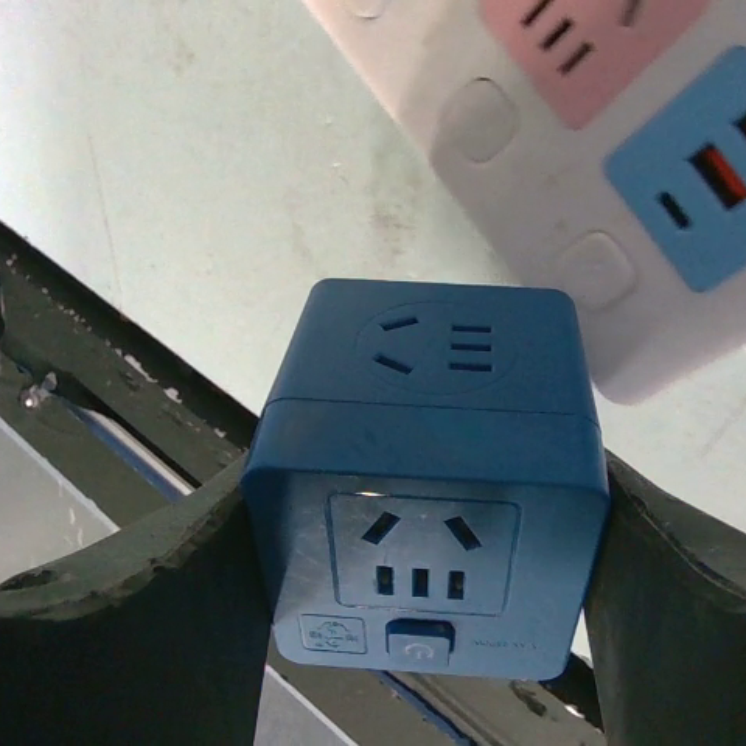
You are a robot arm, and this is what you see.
More than 30 millimetres wide: is that true of the blue cube socket at 426,474? True or false? Answer: true
